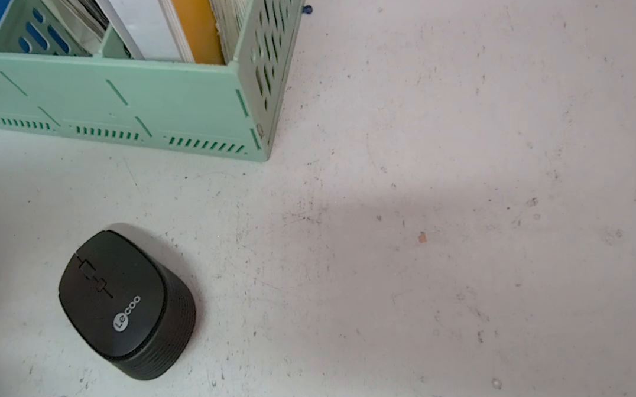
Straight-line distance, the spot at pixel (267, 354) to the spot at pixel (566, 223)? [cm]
The distance is about 18.1 centimeters.

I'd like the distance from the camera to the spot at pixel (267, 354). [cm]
Close to 22.8 centimeters.

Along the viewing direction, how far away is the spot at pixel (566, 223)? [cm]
It's roughly 24.7 centimeters from the lens.

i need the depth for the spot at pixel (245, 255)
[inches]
Approximately 9.8 inches.

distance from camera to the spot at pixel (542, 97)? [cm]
About 27.7 centimeters from the camera.

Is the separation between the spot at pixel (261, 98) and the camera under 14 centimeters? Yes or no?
No

